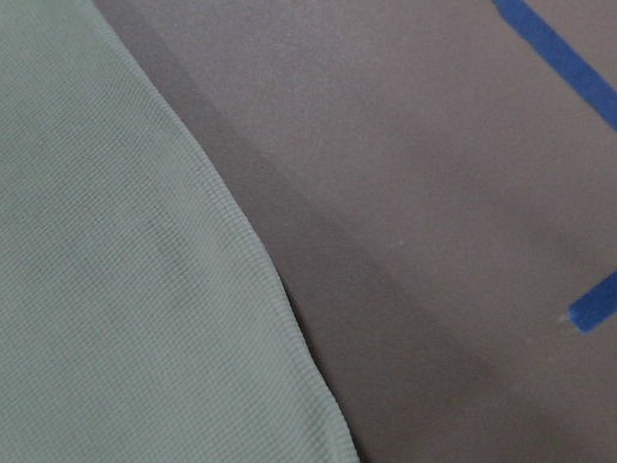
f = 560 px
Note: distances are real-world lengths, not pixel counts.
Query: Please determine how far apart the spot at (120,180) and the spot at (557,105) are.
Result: Around 16.7 centimeters.
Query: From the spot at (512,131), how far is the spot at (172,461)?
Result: Around 16.6 centimeters.
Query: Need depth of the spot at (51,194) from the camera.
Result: Around 22.7 centimeters.
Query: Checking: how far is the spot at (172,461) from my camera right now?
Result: Around 19.0 centimeters.
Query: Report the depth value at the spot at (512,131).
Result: Around 19.9 centimeters.
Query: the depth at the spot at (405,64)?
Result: Around 21.2 centimeters.
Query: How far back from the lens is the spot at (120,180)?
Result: Around 22.2 centimeters.
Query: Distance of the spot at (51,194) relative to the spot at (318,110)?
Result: Around 11.4 centimeters.
